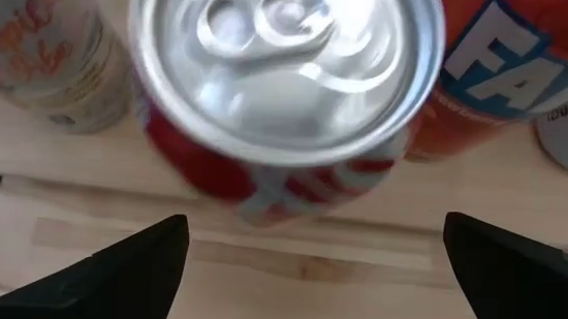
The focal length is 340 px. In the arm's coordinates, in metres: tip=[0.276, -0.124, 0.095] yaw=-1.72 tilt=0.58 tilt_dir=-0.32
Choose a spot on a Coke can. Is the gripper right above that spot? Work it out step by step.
Coke can: at (288, 68)
Where the gripper would land: (283, 240)
Error right in the picture ≈ -0.014 m
Error up in the picture ≈ 0.032 m
Picture right, in the arm's axes = (cos(yaw), sin(yaw)) = (cos(-1.72), sin(-1.72)) = (-0.149, -0.989)
Picture up, in the arm's axes = (-sin(yaw), cos(yaw)) = (0.989, -0.149)
Move = error right * picture right + error up * picture up = -0.014 * (-0.149, -0.989) + 0.032 * (0.989, -0.149) = (0.034, 0.009) m
Target = tip + move = (0.276, -0.124) + (0.034, 0.009) = (0.310, -0.115) m
Length of the move = sqrt(0.034^2 + 0.009^2) = 0.035 m
Lined up (within 0.02 m)? 0.035 >= 0.02, so no
